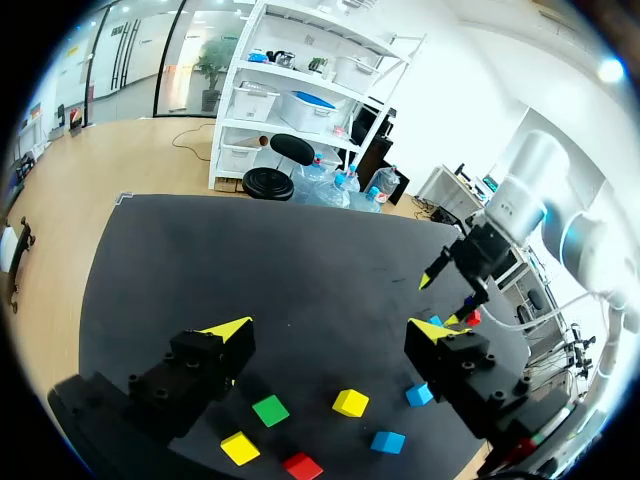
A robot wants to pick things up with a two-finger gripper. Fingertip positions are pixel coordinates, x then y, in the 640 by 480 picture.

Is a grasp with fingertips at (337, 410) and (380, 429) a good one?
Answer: No

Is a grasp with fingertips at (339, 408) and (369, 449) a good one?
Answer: No

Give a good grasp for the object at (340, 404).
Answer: [[338, 387], [355, 418]]

